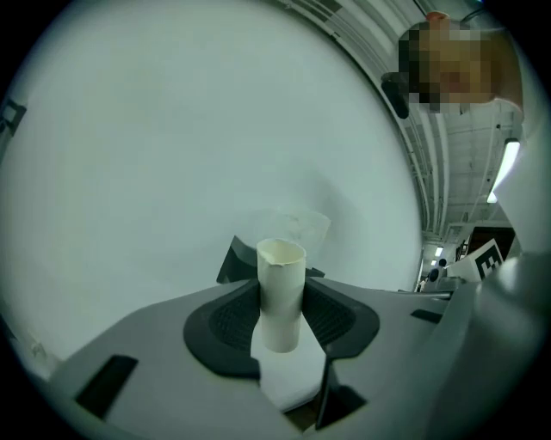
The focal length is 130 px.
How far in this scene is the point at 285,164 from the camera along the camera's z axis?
0.940ft

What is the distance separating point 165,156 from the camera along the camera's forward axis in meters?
0.176

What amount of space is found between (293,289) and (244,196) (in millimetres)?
202

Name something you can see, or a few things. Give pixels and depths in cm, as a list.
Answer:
- tube (281, 288): 8.2 cm
- holder (231, 262): 23.3 cm

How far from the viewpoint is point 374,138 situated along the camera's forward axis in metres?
0.547

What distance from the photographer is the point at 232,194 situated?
0.236m

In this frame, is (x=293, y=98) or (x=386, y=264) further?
(x=386, y=264)

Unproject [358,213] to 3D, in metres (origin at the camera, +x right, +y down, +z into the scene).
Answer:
(0.305, -0.020, 0.437)

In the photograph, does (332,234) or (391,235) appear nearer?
(332,234)

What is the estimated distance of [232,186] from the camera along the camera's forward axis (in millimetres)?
235

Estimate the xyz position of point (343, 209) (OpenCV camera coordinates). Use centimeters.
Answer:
(21.3, -3.1, 38.8)

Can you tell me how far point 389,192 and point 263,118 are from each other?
31.10 inches

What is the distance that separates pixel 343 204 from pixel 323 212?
0.327 feet

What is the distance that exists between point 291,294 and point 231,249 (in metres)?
0.180

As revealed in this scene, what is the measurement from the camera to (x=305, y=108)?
0.315 m

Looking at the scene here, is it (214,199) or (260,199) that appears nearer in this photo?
(214,199)

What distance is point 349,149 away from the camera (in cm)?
41.5

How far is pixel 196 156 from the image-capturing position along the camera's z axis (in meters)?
0.202
